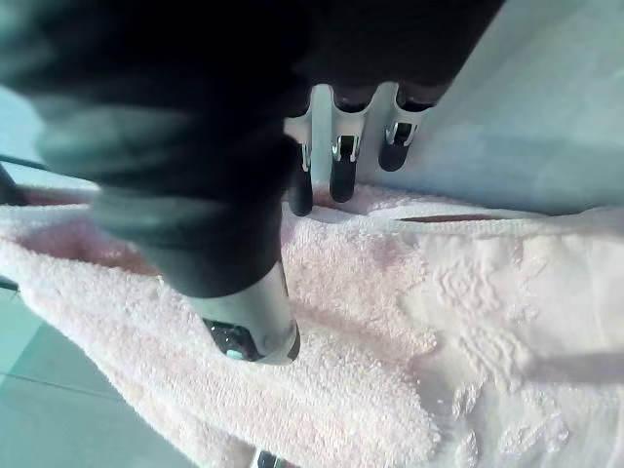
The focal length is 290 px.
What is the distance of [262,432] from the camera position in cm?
13.7

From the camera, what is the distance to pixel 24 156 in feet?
0.538

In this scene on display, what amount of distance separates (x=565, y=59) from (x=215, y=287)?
0.500ft

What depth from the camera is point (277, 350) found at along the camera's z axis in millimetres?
86

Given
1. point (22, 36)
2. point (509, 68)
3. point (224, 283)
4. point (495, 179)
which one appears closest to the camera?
point (22, 36)

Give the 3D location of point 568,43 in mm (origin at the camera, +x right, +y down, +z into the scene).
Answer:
(99, -76, 107)

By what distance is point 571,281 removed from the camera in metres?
0.160

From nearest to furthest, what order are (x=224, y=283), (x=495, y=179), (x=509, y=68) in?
1. (x=224, y=283)
2. (x=509, y=68)
3. (x=495, y=179)

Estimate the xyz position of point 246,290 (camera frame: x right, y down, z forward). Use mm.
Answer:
(-14, 11, 72)

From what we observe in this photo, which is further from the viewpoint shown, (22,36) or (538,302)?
(538,302)

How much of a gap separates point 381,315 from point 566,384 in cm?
10.1

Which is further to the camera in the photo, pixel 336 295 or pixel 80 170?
pixel 336 295

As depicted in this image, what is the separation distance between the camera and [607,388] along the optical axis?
143mm

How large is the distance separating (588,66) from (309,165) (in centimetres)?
11.6

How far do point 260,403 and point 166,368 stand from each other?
47mm

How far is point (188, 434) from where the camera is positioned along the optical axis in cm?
14.4

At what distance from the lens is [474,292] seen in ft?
0.517

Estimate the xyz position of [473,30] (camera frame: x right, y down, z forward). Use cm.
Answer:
(3.3, -4.2, 5.7)

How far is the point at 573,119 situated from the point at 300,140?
0.119m

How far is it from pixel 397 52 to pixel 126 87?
0.150 ft

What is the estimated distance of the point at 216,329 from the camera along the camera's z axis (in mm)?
77

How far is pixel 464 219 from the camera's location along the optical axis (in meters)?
0.165
